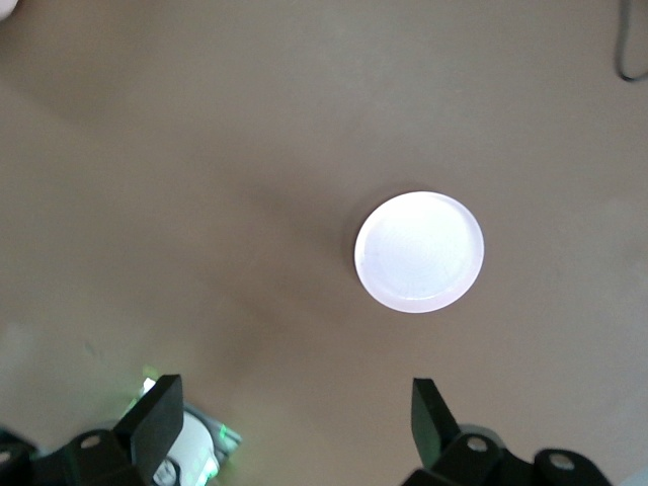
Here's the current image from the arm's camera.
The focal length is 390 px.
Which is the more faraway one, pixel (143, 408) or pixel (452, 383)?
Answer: Probably pixel (452, 383).
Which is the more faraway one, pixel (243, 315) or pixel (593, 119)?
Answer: Probably pixel (243, 315).
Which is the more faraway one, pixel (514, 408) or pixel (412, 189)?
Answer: Probably pixel (514, 408).
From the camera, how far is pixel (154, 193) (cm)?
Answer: Pixel (154, 193) sits about 58.3 cm away.
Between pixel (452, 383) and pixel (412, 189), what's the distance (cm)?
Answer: Around 33.3 cm, point to point.
